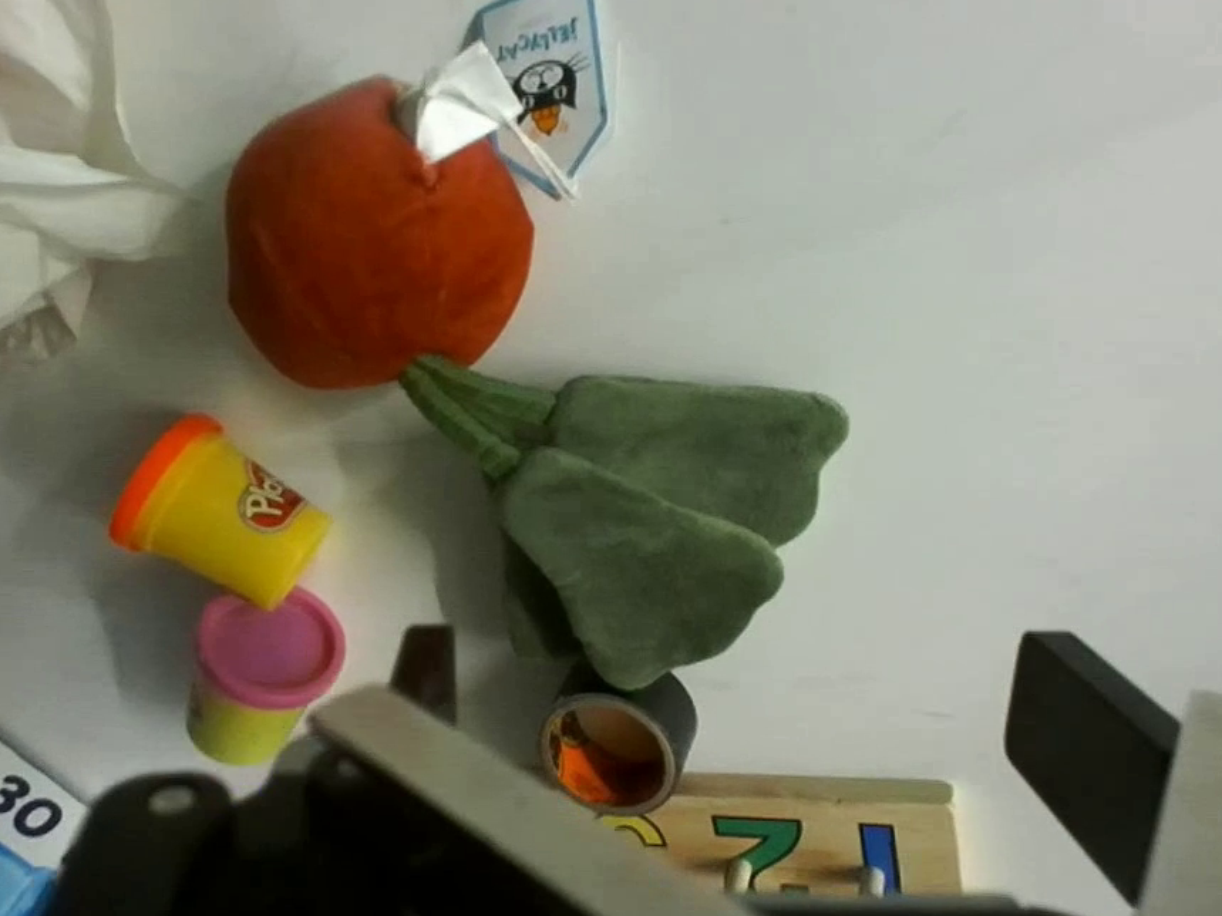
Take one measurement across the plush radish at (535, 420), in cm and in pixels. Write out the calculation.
Physical size ≈ 17.4 cm
Endpoints: (228, 190), (771, 597)
Apparent size = √((771 − 228)² + (597 − 190)²) = 679 px
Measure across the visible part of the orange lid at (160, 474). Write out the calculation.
Physical size ≈ 4.8 cm
Endpoints: (114, 539), (204, 415)
Apparent size = √((204 − 114)² + (539 − 415)²) = 153 px
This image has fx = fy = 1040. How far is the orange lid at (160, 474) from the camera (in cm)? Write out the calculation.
Distance from the camera = focal length × physical size / apparent size = 1040 × 4.8 / 153 = 32.6 cm
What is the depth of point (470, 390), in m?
0.274
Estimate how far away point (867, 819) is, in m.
0.321
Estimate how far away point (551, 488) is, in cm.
27.9
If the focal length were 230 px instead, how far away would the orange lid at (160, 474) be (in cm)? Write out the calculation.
Distance from the camera = focal length × physical size / apparent size = 230 × 4.8 / 153 = 7.2 cm
